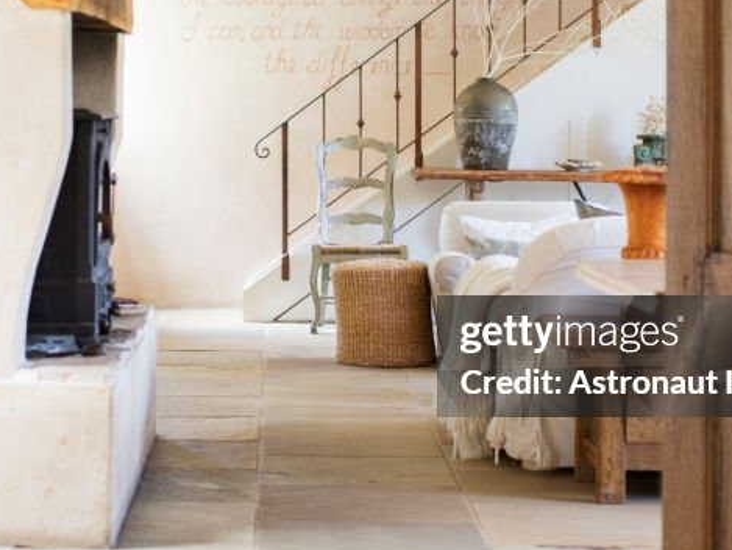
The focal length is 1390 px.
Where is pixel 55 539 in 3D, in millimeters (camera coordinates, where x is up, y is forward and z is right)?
(-764, 4019, -899)

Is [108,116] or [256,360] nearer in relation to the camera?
[108,116]

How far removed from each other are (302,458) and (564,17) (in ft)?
16.7

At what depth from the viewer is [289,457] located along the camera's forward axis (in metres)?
5.18

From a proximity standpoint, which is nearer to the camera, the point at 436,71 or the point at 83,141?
the point at 83,141

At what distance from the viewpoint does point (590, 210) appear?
7.83 metres

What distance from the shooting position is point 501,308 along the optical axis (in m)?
5.24

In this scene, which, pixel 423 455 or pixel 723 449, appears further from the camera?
pixel 423 455

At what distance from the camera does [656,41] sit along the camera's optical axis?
29.1 ft

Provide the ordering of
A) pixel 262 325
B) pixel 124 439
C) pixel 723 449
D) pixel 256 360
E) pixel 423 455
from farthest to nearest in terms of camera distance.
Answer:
pixel 262 325 → pixel 256 360 → pixel 423 455 → pixel 124 439 → pixel 723 449

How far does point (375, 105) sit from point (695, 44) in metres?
7.18

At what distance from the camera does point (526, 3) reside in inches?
363

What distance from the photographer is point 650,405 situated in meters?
4.75

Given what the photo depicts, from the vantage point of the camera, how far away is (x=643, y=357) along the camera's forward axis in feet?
15.7

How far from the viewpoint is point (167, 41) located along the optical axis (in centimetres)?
905

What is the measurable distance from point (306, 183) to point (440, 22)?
1395 millimetres

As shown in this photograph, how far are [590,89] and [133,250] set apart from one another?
316cm

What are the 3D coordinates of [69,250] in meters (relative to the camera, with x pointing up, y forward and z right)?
(0.08, 4.38, -0.95)

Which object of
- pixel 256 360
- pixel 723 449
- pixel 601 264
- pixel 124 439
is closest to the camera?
pixel 723 449

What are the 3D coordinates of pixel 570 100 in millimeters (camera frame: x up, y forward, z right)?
(1111, 8869, 1300)

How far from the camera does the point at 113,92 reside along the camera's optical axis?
5189 mm

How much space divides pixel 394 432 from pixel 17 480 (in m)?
1.98

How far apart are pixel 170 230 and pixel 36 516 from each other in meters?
5.25
